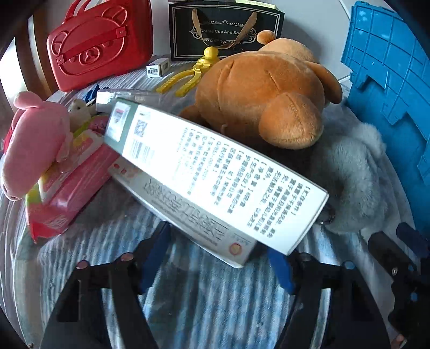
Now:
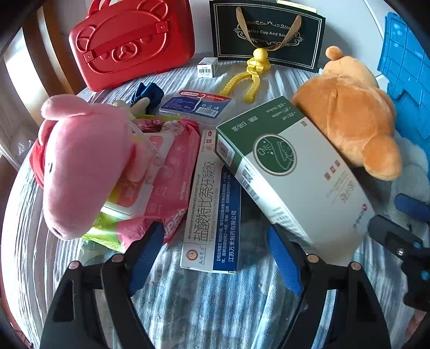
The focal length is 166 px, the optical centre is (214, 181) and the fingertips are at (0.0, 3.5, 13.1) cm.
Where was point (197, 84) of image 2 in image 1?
[144, 84]
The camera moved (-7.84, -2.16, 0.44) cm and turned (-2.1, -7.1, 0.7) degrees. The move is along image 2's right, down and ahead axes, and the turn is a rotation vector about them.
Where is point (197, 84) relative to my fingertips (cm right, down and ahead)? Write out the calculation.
In image 1: (144, 84)
Lens distortion: too large to triangulate
Depth ~ 27.1 cm
Right of the camera ~ -3.1 cm
Down from the camera ~ -18.0 cm
From the fingertips = (right, down, depth) - fingertips = (-3.1, -18.0, 27.1) - (0.0, 3.5, 13.1) = (-3.1, -21.5, 14.0) cm
Between the fingers? no
